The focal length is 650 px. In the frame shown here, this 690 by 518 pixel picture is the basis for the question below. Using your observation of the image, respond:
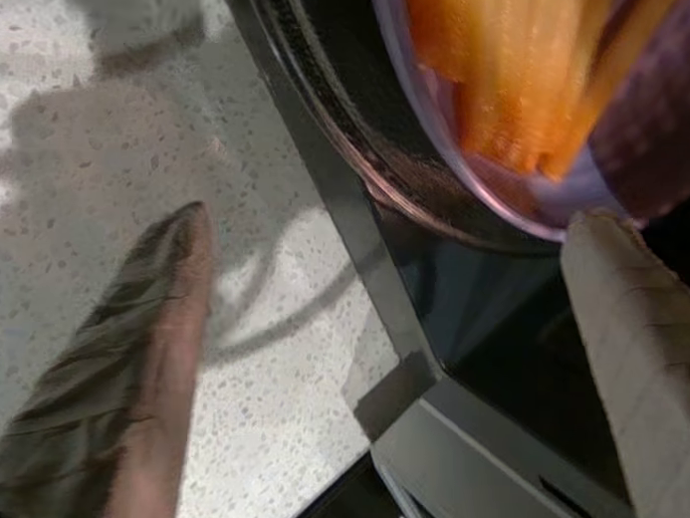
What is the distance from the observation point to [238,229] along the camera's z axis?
0.811 ft

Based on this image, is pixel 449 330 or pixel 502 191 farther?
pixel 449 330

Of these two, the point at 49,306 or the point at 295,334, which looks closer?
the point at 49,306

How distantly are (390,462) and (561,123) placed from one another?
6.11 inches

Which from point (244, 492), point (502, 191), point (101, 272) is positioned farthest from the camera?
point (244, 492)

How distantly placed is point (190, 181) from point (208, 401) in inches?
3.73

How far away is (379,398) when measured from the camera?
0.33 metres

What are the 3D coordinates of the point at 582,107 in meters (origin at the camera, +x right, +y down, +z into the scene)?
(0.069, -0.044, 0.189)

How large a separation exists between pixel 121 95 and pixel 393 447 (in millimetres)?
173

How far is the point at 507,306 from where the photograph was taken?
0.24 metres

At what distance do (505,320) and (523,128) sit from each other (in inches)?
3.46

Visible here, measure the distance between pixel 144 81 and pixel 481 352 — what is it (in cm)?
15.3

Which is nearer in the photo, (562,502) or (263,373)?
(562,502)

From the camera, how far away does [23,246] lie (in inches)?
8.06

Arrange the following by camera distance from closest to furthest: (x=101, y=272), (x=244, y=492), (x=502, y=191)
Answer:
(x=502, y=191)
(x=101, y=272)
(x=244, y=492)

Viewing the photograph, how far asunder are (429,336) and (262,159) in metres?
0.09

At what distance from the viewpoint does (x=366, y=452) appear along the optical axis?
0.33 metres

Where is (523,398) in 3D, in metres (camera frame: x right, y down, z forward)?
(0.062, 0.049, 0.227)

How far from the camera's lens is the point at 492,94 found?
0.17 meters

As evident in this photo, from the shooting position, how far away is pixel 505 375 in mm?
236

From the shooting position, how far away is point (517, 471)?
8.83 inches

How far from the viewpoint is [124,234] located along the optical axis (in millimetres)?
222

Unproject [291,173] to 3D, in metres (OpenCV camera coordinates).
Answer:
(-0.021, -0.033, 0.251)
